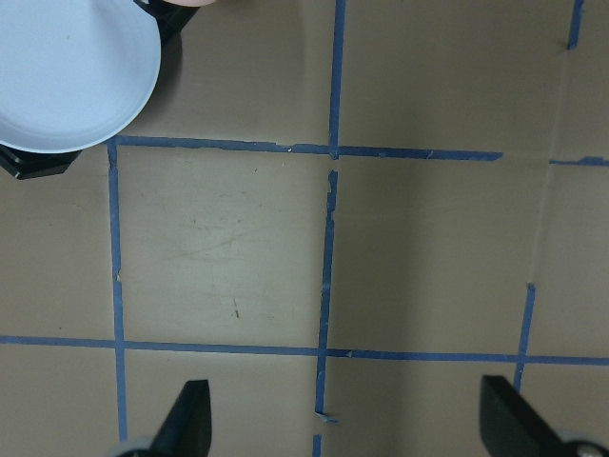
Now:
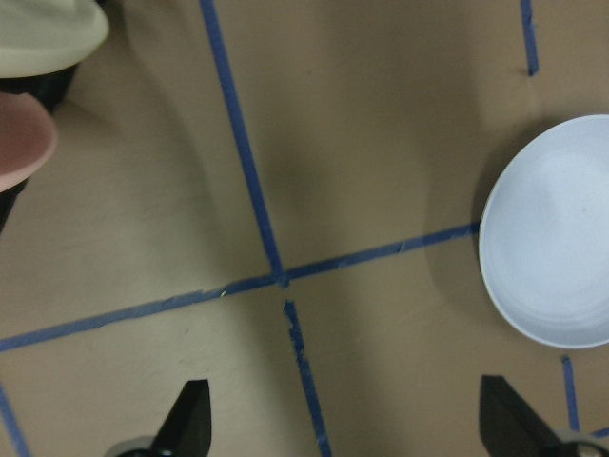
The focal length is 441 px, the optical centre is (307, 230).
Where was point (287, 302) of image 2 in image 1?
[333, 171]
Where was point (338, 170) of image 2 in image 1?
[399, 81]
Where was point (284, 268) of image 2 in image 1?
[339, 144]
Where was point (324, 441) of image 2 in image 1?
[327, 289]
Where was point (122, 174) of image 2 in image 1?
[245, 40]
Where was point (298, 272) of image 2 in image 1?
[347, 151]
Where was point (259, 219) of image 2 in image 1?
[331, 101]
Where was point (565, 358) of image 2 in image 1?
[534, 286]
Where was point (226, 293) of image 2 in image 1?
[292, 151]
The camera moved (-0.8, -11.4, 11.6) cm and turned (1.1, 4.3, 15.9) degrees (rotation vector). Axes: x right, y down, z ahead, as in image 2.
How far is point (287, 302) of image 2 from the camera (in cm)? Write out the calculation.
Match in image 1: (333, 171)
Lens distortion: small
Corrected for the turn = (333, 171) rotated by (-1.1, -4.3, -15.9) degrees = (284, 179)
Parallax in y = 179 - 302 = -123 px
Pixels from centre = 179 - 230 = -51 px
Depth = (focal length · move down - pixels from centre · move ahead) / parallax = (441 · (-11.4) - (-51) · 11.6) / (-123) = (-5027.4 - (-591.6)) / (-123) = -4435.8 / (-123) = 36.1 cm
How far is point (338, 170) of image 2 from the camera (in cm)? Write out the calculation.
Match in image 1: (399, 81)
Lens distortion: small
Corrected for the turn = (399, 81) rotated by (-1.1, -4.3, -15.9) degrees = (323, 77)
Parallax in y = 77 - 170 = -93 px
Pixels from centre = 77 - 230 = -153 px
Depth = (focal length · move down - pixels from centre · move ahead) / parallax = (441 · (-11.4) - (-153) · 11.6) / (-93) = (-5027.4 - (-1774.8)) / (-93) = -3252.6 / (-93) = 35.0 cm
